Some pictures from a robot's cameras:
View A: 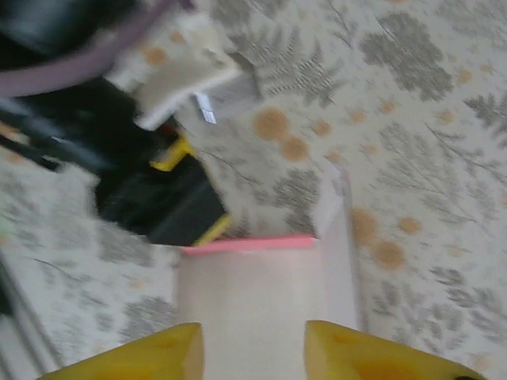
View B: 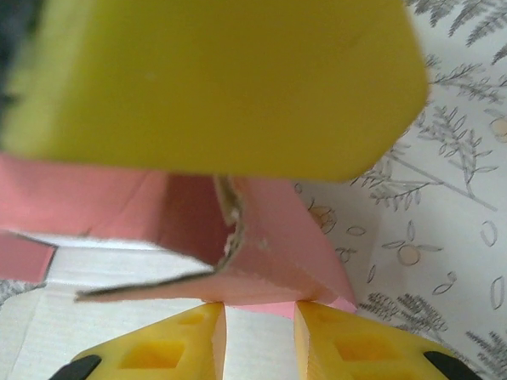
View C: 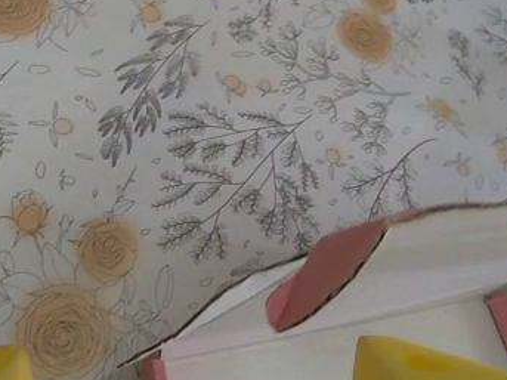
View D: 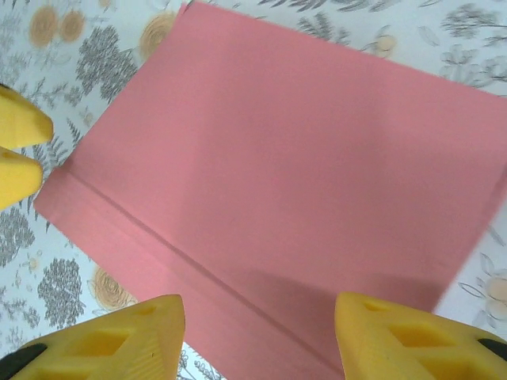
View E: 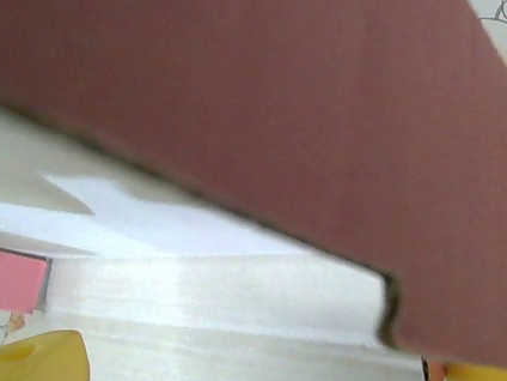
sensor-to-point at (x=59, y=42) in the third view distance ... 28.7 centimetres
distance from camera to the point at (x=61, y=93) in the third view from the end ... 27.7 centimetres
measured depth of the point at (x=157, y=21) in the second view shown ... 2.3 centimetres
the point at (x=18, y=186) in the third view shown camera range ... 25.2 centimetres
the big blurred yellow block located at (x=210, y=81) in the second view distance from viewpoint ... 2.6 centimetres
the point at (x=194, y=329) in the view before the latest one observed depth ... 12.6 centimetres
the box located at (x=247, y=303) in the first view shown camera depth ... 35.9 centimetres
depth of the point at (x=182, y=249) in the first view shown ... 38.1 centimetres
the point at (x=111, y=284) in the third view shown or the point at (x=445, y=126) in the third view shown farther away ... The point at (x=445, y=126) in the third view shown
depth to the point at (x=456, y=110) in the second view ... 16.9 centimetres
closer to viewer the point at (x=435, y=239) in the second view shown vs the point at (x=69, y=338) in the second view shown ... The point at (x=435, y=239) in the second view shown
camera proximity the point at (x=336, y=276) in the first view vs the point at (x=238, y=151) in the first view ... The point at (x=336, y=276) in the first view
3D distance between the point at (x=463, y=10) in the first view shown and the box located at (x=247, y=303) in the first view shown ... 43.0 centimetres
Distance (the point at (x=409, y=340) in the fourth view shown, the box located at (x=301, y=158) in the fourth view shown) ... 8.4 centimetres
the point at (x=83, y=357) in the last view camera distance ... 9.5 centimetres
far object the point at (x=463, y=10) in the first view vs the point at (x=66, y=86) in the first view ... The point at (x=463, y=10) in the first view
